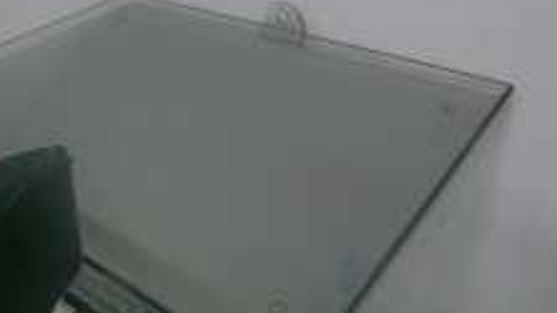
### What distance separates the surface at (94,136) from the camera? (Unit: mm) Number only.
210

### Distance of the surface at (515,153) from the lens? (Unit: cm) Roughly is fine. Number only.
16

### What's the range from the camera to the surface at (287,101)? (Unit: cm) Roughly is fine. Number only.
20

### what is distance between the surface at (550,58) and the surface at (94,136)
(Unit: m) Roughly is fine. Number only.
0.17

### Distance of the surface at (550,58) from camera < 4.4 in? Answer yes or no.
No.

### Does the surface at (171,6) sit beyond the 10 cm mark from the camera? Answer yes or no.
Yes.

